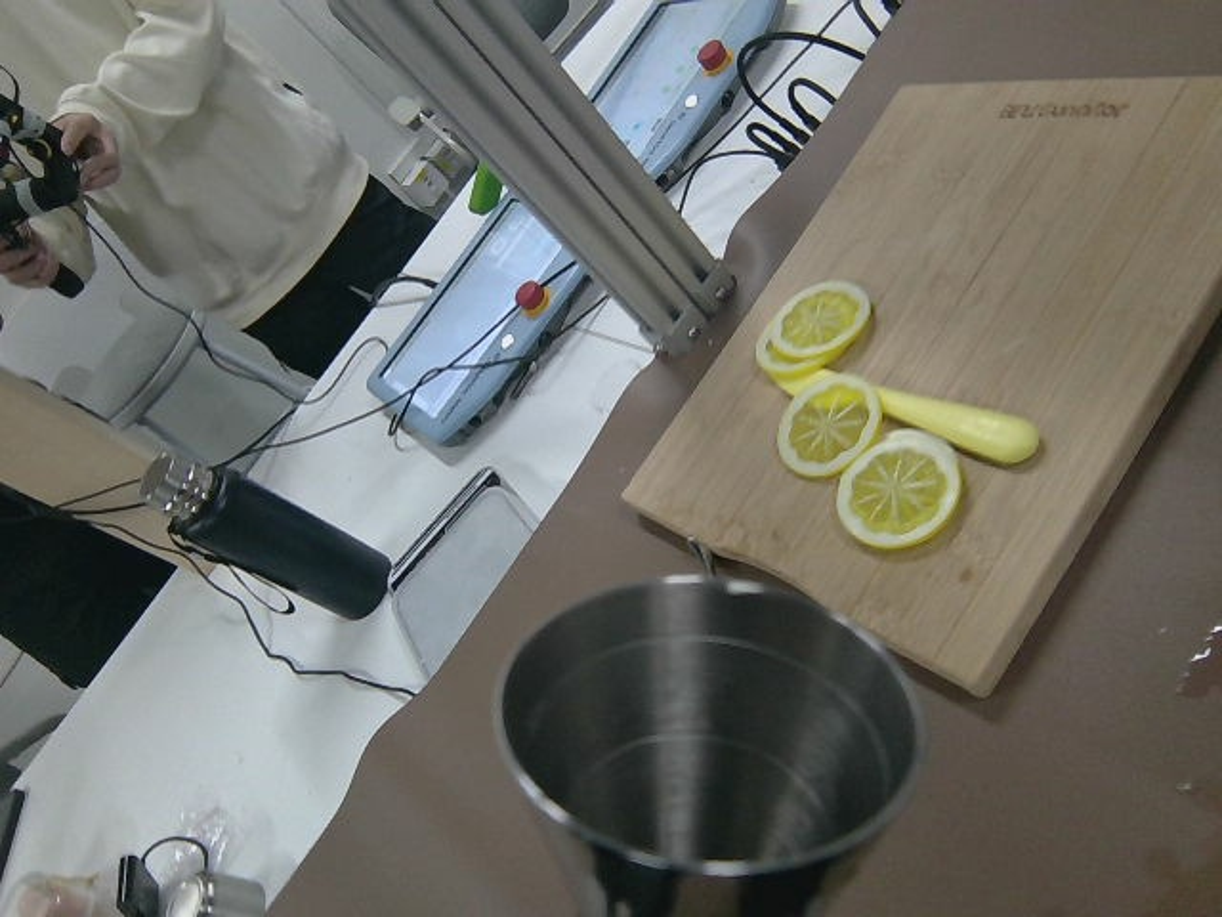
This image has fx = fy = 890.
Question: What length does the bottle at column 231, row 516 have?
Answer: 0.226 metres.

